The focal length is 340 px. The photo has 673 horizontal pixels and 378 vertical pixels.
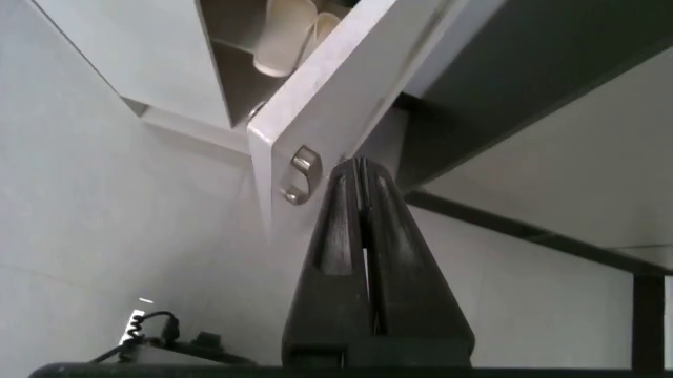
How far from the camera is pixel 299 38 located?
0.613 meters

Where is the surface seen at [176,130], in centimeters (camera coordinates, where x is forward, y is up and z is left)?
(92.0, 15.0, 42.3)

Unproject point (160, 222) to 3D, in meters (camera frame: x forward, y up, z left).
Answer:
(0.896, -0.092, 0.454)

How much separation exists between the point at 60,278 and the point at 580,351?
1436 millimetres

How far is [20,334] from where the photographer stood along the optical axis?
0.799 m

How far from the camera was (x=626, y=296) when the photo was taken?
106.3cm

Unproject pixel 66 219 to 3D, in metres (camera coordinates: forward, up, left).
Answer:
(0.860, -0.084, 0.672)

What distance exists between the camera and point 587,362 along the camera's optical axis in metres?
1.010

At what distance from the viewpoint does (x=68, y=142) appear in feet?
2.929

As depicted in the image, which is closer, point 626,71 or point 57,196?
point 626,71

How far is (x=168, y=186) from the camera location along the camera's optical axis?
0.916m

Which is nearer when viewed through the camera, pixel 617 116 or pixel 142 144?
pixel 617 116

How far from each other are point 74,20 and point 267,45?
0.292 m

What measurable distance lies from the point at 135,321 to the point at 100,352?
10.1cm

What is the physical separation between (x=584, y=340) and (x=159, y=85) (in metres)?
1.323

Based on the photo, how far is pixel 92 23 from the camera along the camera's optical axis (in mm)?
523

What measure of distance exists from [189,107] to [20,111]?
0.520 meters

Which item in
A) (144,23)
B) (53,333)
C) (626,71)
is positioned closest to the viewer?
(626,71)

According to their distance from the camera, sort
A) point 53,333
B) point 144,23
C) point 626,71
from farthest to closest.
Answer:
point 53,333
point 144,23
point 626,71

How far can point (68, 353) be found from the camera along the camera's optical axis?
80.6 centimetres

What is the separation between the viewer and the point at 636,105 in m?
0.401

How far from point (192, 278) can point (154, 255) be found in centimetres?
11.5

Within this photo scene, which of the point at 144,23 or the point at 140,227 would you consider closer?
the point at 144,23
